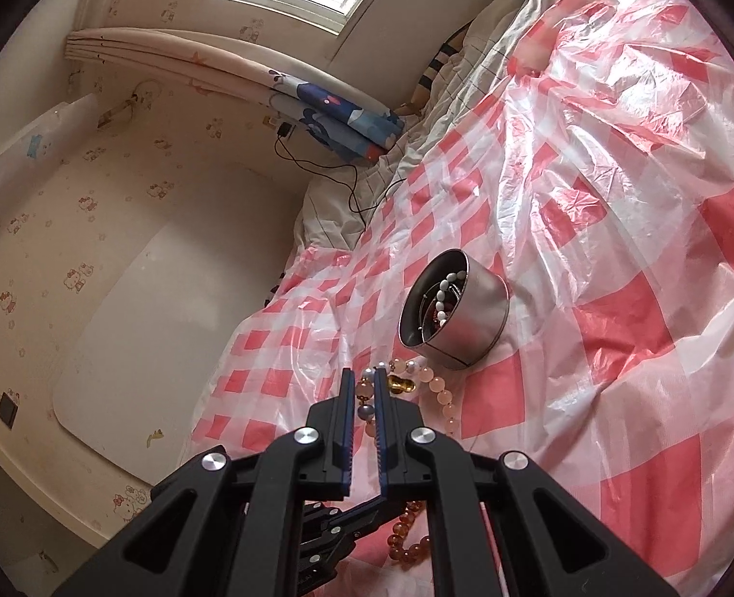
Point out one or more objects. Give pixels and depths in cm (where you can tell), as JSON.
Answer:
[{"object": "metal tin", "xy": [478, 320], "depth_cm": 21.7}, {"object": "pink bracelet", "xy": [442, 393]}]

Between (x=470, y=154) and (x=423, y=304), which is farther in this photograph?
(x=470, y=154)

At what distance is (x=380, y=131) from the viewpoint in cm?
86.2

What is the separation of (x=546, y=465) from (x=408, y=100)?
3.709 feet

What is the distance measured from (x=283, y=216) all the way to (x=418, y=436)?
1.297 metres

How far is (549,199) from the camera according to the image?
0.701 feet

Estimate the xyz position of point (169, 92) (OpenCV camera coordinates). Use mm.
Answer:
(-993, -1054, 967)

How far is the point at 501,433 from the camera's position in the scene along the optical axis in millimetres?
162

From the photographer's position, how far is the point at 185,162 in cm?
111.3

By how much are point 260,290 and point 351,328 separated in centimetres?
62.9

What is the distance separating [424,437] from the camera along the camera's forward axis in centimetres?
7.8

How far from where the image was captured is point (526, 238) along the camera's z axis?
8.69 inches

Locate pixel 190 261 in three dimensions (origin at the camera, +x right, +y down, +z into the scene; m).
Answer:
(-0.629, -0.137, 0.919)

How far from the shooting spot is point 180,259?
900mm

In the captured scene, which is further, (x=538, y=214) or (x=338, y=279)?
(x=338, y=279)

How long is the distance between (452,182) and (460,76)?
45.9 cm

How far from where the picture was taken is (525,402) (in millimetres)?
160

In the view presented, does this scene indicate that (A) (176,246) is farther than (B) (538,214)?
Yes
